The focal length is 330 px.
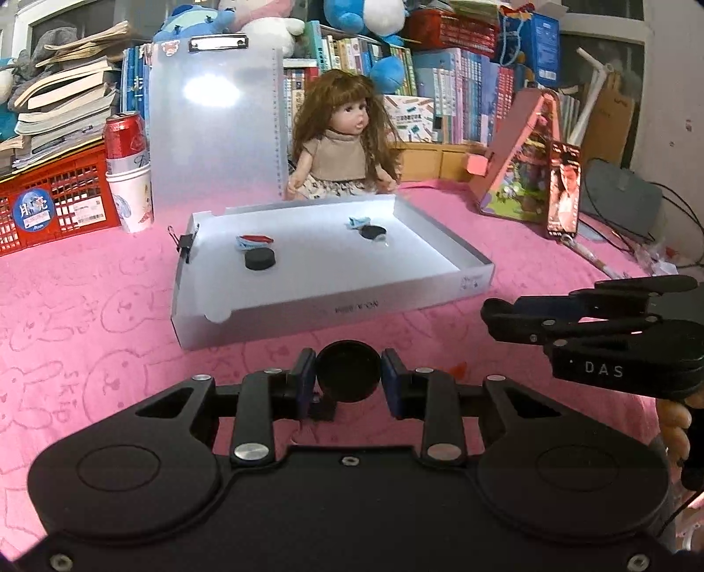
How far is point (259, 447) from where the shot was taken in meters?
0.061

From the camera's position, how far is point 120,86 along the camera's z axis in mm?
368

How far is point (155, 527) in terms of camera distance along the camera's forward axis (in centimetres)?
3.4

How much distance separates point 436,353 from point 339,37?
0.619 metres

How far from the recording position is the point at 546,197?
1.532 ft

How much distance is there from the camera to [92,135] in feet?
1.158

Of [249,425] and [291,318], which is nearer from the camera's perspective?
[249,425]

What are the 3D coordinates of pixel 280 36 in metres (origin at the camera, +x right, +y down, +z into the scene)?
(-0.118, -0.410, 0.440)

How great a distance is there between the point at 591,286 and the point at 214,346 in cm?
45.7

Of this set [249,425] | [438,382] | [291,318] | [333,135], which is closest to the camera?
[249,425]

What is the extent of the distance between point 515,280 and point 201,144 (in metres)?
0.486

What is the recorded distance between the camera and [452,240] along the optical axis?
0.375 meters

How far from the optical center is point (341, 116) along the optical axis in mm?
465

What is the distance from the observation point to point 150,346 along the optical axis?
0.773 ft

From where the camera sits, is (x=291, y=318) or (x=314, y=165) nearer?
(x=291, y=318)

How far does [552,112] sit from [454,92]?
0.820 feet

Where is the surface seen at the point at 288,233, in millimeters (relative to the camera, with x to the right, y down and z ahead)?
(-80, -56, 418)

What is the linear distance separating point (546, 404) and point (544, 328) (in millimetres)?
104

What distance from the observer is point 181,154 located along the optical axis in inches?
17.09

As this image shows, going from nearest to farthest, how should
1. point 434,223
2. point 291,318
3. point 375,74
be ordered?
point 291,318 → point 434,223 → point 375,74

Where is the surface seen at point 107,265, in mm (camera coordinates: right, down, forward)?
(-314, -15, 340)

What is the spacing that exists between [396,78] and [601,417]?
0.618 meters

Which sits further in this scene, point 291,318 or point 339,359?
point 291,318
